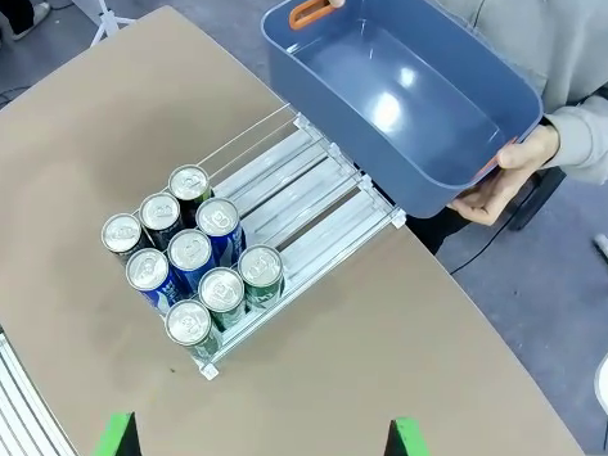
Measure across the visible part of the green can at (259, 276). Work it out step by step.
True size ≈ 4.7 cm
Edges: (242, 276), (283, 276)
Size in pixels = 283 - 242 = 41 px
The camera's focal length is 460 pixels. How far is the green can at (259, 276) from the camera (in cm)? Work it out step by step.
Distance = focal length × true size / size in pixels = 460 × 4.7 / 41 = 52.7 cm
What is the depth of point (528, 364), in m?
1.498
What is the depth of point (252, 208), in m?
0.688
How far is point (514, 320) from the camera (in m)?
1.538
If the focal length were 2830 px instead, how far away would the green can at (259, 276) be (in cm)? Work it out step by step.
Distance = focal length × true size / size in pixels = 2830 × 4.7 / 41 = 324.4 cm
